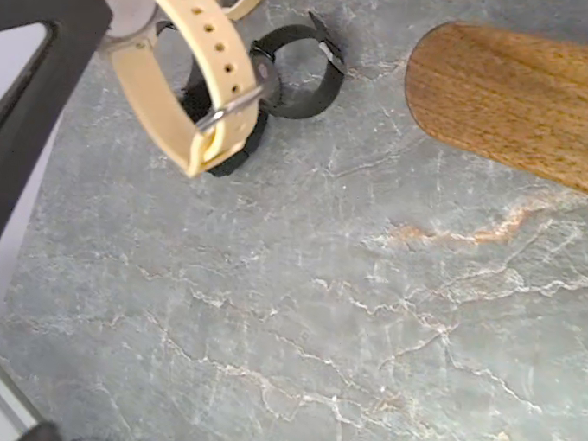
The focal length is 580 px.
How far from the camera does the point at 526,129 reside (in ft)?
0.69

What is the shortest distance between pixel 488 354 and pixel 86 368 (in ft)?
1.14

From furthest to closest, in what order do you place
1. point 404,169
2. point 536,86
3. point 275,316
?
point 275,316 → point 404,169 → point 536,86

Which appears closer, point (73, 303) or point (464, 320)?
point (464, 320)

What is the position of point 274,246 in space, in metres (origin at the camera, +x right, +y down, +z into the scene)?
(-0.011, 0.014, 0.396)

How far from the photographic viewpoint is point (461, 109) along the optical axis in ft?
0.75

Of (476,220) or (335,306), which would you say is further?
(335,306)

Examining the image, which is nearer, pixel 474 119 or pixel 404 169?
pixel 474 119

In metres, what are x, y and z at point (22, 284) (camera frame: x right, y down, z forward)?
(-0.259, 0.053, 0.603)

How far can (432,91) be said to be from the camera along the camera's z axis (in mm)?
237

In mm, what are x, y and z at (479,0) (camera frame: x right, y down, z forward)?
(109, -120, 317)

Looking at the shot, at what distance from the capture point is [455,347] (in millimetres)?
305

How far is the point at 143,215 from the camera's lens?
494mm

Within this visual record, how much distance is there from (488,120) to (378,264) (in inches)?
5.37

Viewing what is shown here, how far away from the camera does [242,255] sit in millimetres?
414

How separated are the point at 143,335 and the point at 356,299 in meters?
0.20

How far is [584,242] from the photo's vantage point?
10.52 inches

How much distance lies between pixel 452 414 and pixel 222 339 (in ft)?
0.56

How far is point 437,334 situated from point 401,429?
5.0cm

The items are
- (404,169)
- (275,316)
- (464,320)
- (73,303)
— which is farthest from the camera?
(73,303)

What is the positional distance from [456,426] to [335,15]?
248 mm

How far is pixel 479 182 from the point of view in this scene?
0.31 meters

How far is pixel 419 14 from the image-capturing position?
0.34 meters
